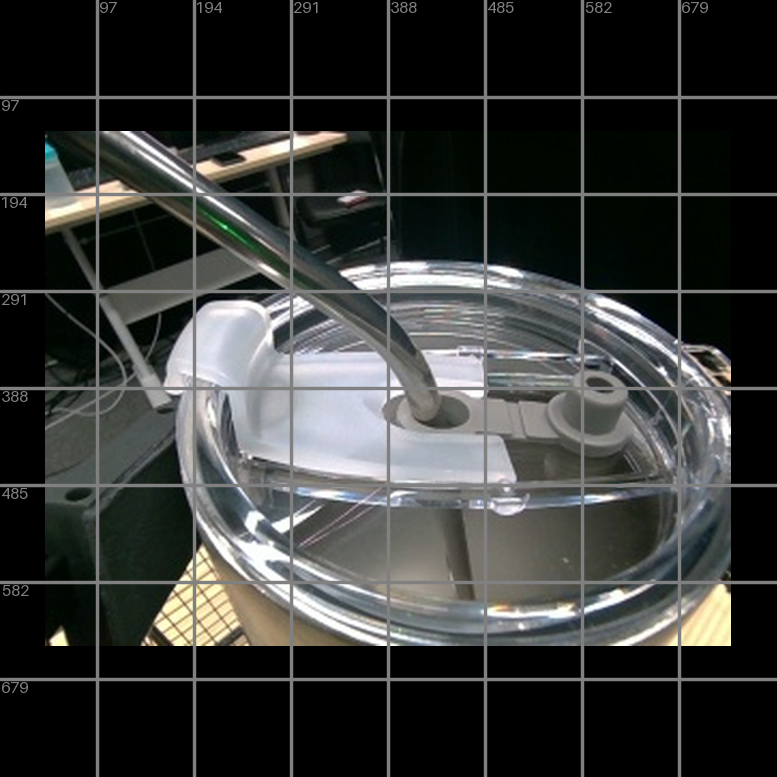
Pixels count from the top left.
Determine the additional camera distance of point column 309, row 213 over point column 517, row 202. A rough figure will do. about 3 ft
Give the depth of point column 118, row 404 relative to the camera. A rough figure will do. about 6 ft
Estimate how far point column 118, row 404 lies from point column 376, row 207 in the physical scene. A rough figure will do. about 4 ft
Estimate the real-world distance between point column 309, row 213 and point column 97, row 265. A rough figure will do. about 3 ft
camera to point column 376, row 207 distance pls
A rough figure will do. about 7 ft
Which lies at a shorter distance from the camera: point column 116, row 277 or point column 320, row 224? point column 116, row 277
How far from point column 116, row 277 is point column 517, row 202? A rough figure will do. about 5 ft
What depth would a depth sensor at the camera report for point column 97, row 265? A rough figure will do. about 6 ft
